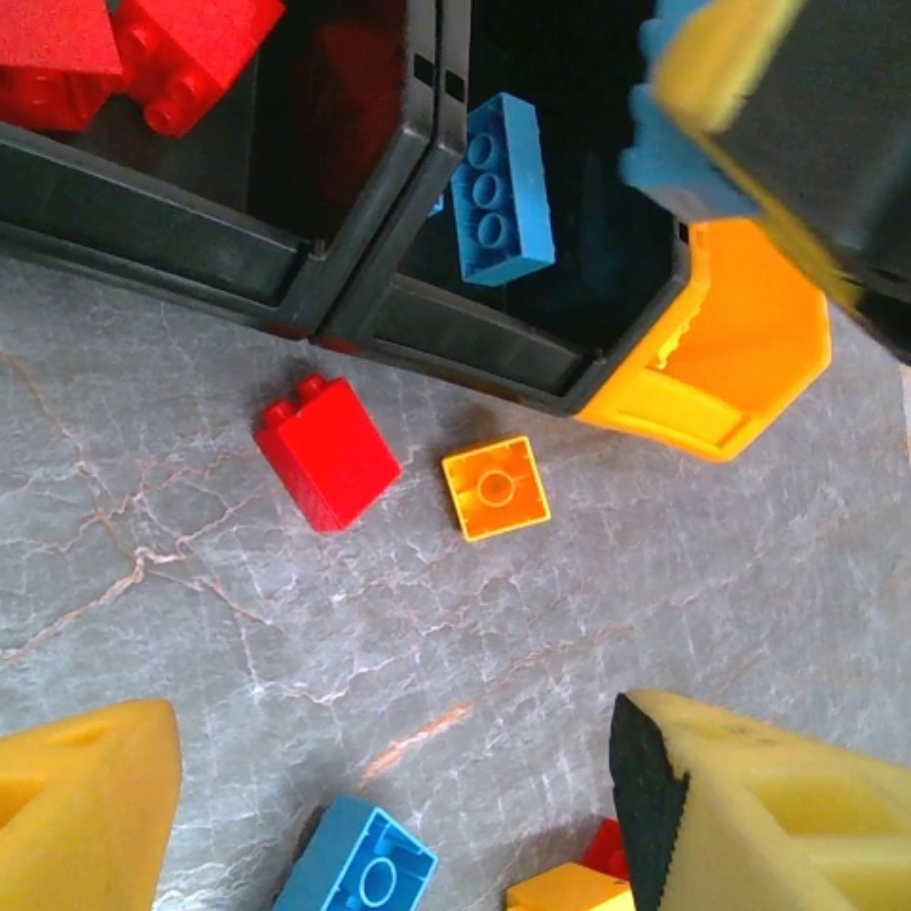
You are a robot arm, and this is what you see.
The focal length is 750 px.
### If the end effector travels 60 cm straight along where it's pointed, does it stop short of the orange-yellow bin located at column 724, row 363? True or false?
false

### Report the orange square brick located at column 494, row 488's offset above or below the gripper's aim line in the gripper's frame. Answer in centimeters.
5.7 cm down

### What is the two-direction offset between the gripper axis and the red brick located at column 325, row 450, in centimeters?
2.1 cm to the left; 2.6 cm down

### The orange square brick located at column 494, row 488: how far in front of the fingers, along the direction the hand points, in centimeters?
approximately 17.1 cm

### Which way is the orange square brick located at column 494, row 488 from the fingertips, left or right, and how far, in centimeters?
3.7 cm to the right

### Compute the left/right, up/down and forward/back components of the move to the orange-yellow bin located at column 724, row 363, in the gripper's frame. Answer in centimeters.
15.9 cm to the right; 4.3 cm down; 27.4 cm forward

